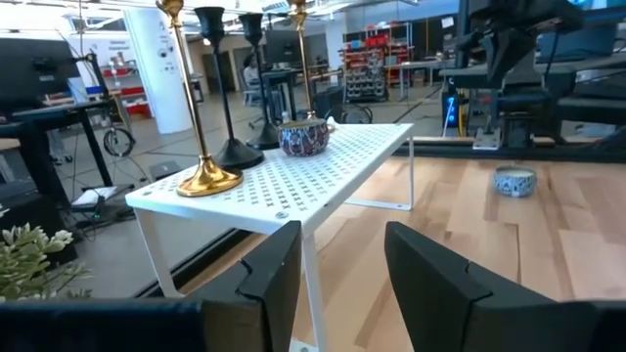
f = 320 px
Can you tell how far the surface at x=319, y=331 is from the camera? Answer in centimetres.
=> 27.7 cm
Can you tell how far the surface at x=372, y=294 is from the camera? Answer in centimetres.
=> 33.0 cm
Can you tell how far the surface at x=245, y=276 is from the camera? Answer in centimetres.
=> 6.7 cm
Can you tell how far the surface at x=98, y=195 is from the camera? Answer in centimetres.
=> 269.6 cm
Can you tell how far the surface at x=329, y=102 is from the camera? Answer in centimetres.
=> 349.7 cm
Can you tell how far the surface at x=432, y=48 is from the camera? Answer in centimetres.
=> 367.0 cm
